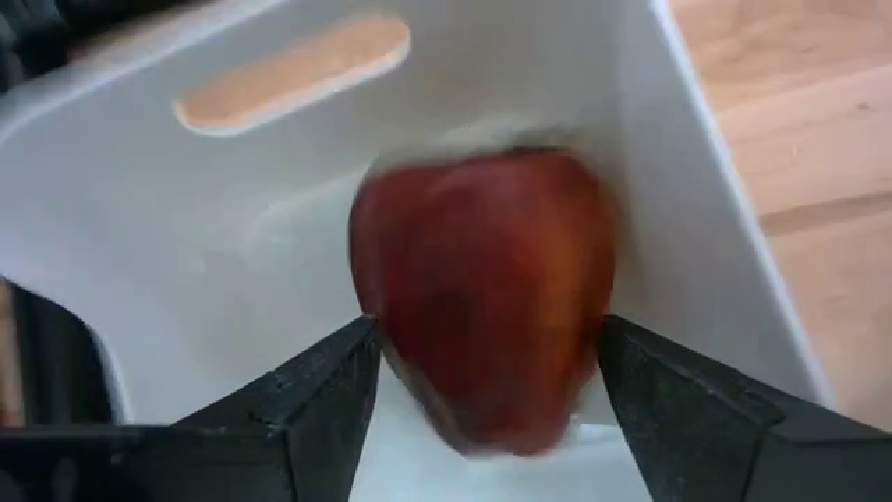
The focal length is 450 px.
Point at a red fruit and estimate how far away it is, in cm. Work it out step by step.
Location: (481, 232)
Endpoints: (482, 156), (482, 449)
Size in pixels = 449 - 156 = 293 px
True size ≈ 6.7 cm
Depth = focal length × true size / size in pixels = 450 × 6.7 / 293 = 10.3 cm
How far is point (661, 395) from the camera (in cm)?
8.0
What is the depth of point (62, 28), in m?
0.165
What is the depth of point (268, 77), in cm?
16.5
